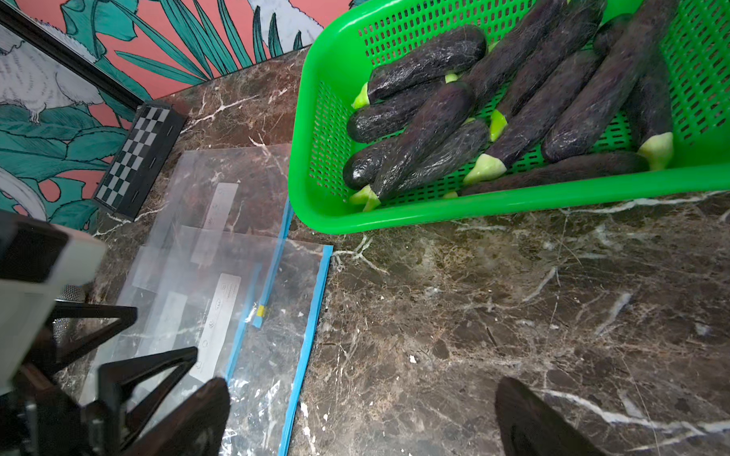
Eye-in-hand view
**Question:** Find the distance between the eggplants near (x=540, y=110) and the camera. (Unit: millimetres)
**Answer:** The camera sees the eggplants near (x=540, y=110) at a depth of 269 millimetres.

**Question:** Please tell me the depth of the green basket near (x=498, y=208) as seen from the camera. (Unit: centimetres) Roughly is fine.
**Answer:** In this image, the depth of the green basket near (x=498, y=208) is roughly 20 centimetres.

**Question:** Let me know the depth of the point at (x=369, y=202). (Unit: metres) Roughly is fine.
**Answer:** The point at (x=369, y=202) sits 0.31 metres from the camera.

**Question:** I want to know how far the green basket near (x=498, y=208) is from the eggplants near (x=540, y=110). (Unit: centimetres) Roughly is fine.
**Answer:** Going straight from the green basket near (x=498, y=208) to the eggplants near (x=540, y=110) covers 14 centimetres.

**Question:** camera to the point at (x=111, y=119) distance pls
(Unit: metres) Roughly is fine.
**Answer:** Relative to the camera, the point at (x=111, y=119) sits at a depth of 0.71 metres.

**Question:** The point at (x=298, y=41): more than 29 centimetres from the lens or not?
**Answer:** Yes.

